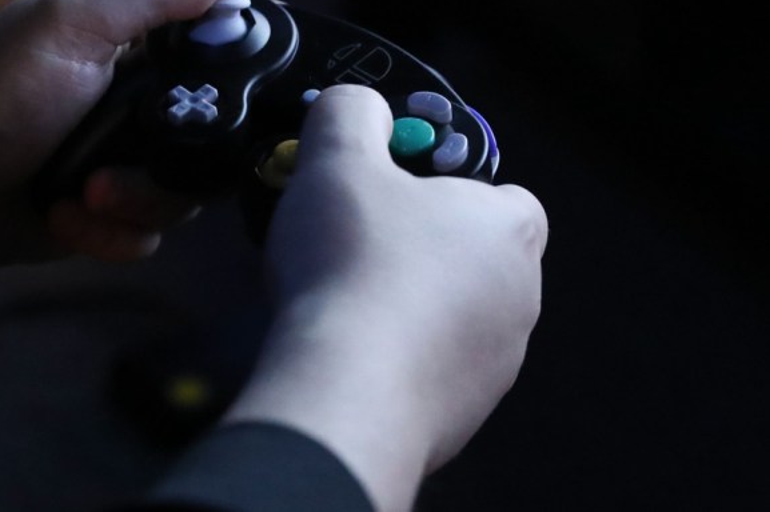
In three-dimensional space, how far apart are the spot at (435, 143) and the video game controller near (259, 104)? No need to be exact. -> About 60 mm.
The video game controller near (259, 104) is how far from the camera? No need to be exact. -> About 579 mm.
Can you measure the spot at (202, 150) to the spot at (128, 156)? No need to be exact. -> About 53 mm.
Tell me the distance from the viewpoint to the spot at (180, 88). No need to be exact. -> About 572 mm.
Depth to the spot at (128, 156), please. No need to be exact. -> About 608 mm.
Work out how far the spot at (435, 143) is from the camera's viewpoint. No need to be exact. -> About 548 mm.
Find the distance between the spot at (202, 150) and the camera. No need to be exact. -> About 561 mm.
